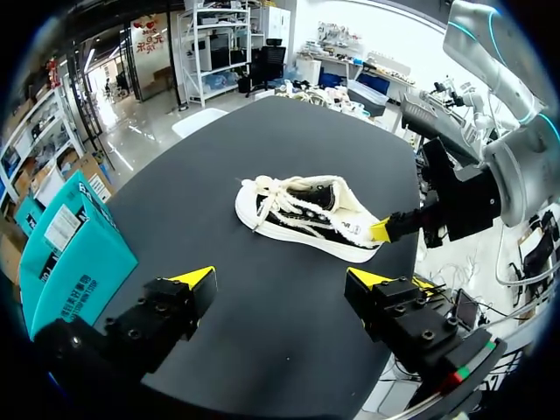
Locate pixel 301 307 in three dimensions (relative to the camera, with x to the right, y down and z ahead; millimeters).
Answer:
(28, 147, 238)

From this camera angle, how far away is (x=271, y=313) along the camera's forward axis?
23.1 cm

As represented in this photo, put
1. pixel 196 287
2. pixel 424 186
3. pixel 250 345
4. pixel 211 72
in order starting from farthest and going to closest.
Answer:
pixel 211 72 → pixel 424 186 → pixel 250 345 → pixel 196 287

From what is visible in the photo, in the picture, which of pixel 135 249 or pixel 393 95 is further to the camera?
pixel 393 95

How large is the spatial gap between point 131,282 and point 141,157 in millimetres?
2135

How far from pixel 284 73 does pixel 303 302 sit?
150.99 inches

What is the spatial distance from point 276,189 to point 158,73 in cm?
512.8

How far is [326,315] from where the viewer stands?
0.230 m

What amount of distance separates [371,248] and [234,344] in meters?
0.249

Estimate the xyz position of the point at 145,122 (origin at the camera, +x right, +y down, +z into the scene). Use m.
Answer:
(-2.374, -1.447, 2.342)

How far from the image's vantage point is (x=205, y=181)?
1.273ft

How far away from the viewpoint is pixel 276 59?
251.7 cm

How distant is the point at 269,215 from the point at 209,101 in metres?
3.207

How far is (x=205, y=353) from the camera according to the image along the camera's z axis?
18.2 cm

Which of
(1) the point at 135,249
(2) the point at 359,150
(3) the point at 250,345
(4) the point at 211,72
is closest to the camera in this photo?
(3) the point at 250,345

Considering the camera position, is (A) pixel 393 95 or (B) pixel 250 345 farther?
(A) pixel 393 95

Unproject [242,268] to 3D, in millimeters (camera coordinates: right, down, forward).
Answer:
(-61, 97, 273)

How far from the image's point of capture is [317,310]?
23.6cm

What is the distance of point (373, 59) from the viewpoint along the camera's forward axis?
9.301 feet

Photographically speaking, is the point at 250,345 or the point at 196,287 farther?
the point at 250,345

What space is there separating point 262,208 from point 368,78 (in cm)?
449.7

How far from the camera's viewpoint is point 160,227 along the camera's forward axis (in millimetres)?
307

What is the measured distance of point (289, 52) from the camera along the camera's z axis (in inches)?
125.28
